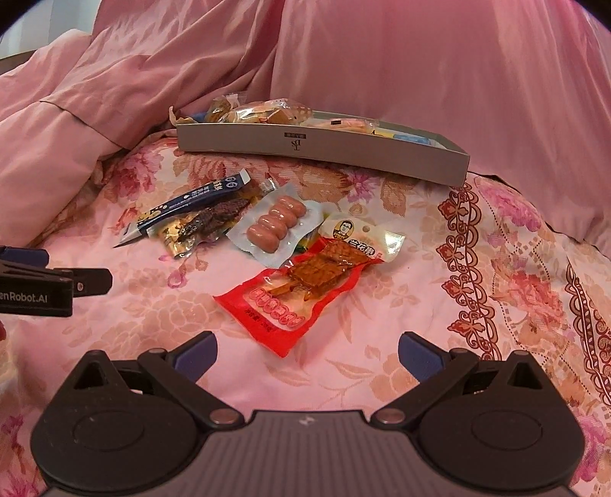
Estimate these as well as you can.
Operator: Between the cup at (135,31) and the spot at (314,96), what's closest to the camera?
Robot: not visible
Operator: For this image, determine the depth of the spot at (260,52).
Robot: 44.1 centimetres
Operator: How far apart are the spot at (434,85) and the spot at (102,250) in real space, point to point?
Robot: 60.5 centimetres
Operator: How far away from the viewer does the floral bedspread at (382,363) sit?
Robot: 17.6 centimetres
